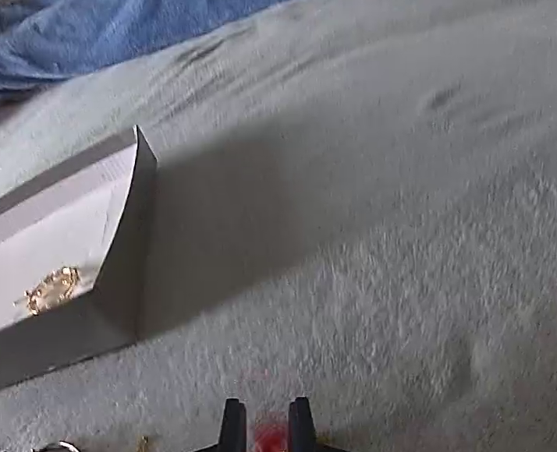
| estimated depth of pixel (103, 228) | 31.3 cm |
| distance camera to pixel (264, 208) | 26.9 cm |
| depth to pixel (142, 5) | 88.4 cm |
